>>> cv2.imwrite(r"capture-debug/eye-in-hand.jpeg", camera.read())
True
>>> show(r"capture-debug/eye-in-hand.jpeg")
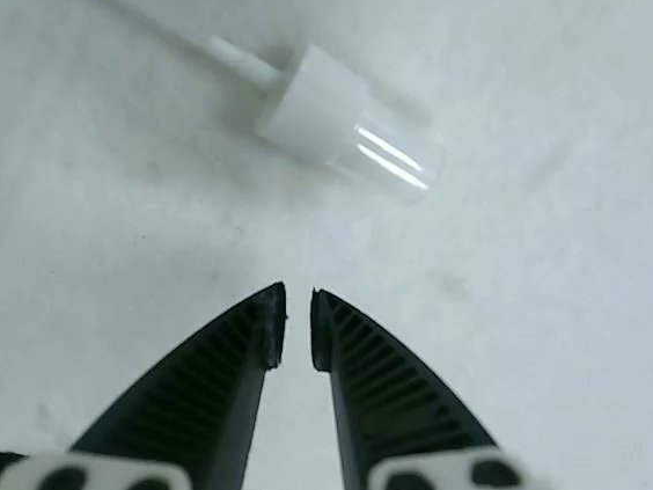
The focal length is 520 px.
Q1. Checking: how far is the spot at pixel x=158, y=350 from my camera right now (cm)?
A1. 17.2 centimetres.

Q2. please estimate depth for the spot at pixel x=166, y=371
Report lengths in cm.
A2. 9.9 centimetres.

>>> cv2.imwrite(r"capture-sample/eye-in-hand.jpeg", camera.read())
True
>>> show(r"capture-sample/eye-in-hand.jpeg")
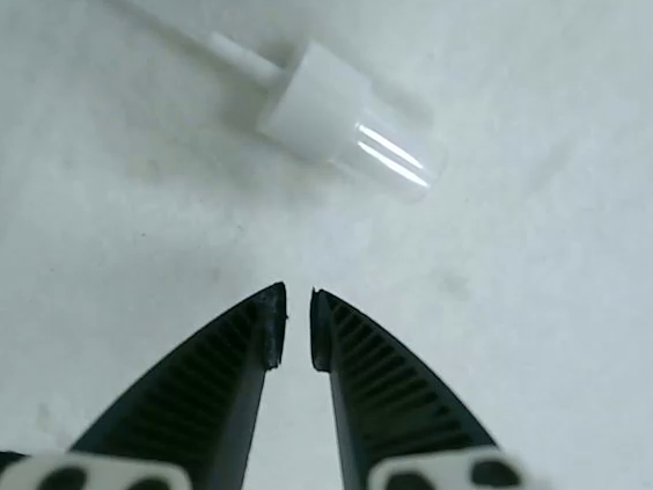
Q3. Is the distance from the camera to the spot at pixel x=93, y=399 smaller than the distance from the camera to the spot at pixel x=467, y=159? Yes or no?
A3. No.

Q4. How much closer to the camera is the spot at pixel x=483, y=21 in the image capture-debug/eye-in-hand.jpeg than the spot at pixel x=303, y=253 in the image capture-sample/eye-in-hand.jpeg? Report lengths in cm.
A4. 2.8 centimetres.

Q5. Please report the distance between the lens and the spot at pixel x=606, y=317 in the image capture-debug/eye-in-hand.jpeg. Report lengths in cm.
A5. 17.9 centimetres.

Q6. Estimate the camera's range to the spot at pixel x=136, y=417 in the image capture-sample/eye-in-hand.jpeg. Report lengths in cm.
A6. 8.7 centimetres.

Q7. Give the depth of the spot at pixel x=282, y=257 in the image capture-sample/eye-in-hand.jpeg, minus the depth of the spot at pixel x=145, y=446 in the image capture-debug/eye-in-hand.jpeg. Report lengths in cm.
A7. 7.8 centimetres.

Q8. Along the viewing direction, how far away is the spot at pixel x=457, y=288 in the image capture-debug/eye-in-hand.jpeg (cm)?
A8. 16.9 centimetres.

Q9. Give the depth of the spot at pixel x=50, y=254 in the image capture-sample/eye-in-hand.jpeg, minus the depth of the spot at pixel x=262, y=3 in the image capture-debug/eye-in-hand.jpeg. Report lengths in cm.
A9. 2.8 centimetres.

